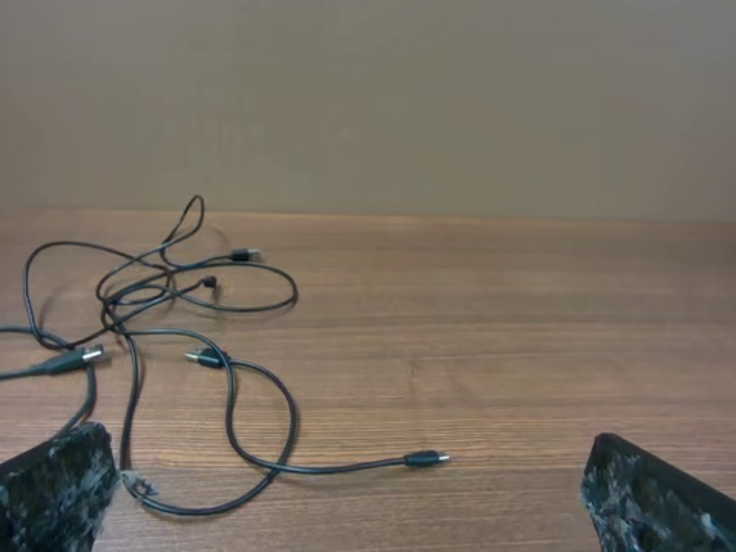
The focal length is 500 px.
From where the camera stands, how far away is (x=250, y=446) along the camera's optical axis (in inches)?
11.94

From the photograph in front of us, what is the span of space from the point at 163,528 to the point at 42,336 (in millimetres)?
210

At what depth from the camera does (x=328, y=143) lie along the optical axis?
58.1 centimetres

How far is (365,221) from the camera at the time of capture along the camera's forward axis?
0.608 metres

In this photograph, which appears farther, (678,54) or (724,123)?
(724,123)

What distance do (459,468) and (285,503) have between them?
10.5 cm

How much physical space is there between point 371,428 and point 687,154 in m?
0.555

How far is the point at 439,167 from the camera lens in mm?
608

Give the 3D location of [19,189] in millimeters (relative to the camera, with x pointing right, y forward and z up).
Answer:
(-414, 576, 103)

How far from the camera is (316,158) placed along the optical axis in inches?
23.22

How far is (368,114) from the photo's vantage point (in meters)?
0.568

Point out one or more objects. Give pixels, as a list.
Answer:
- cables (160, 333)

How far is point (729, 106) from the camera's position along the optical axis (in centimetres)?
59.4

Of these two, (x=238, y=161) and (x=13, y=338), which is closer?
(x=13, y=338)

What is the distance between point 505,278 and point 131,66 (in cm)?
45.1

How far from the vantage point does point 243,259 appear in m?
0.503

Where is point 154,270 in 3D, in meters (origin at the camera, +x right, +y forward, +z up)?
(-0.207, 0.475, 0.005)

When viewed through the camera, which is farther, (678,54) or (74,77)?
(678,54)
